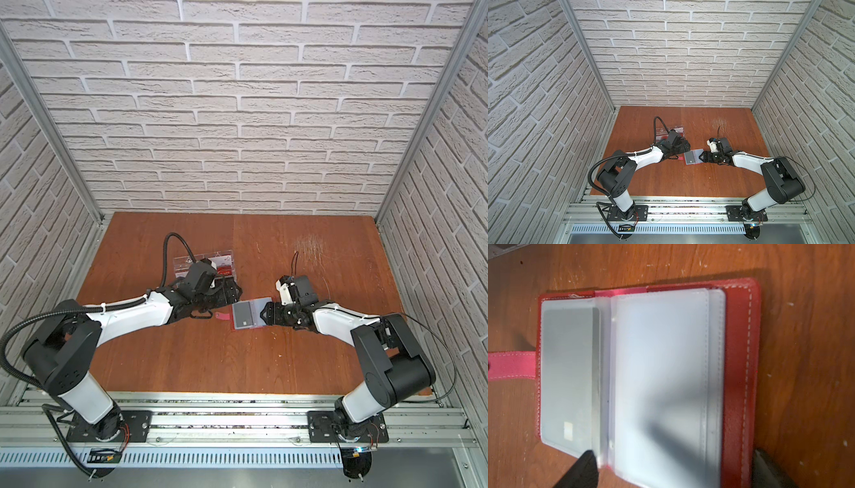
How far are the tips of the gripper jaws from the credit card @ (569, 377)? The fingertips are 8.0 cm from the credit card @ (569, 377).
